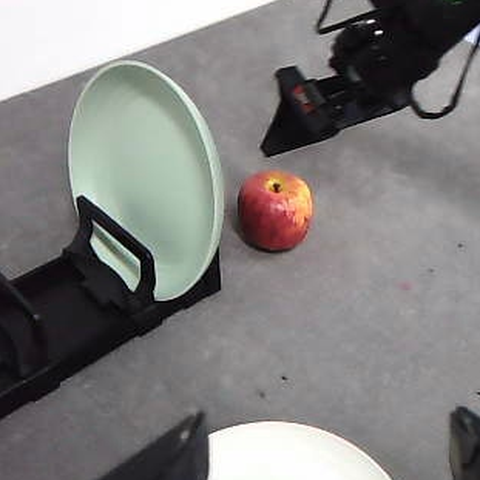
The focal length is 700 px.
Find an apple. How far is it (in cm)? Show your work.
Pixel: (277, 198)
Endpoints: (275, 170), (275, 250)
Apparent size = 250 - 170 = 80 px
Physical size ~ 7.8 cm
Distance from the camera = focal length * physical size / apparent size = 700 * 7.8 / 80 = 68.2 cm
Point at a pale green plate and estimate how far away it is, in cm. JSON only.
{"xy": [142, 152], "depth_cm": 61.3}
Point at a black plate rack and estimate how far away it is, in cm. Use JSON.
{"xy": [8, 343], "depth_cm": 56.5}
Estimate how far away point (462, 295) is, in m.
0.674
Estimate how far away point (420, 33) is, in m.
0.505
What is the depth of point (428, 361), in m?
0.614
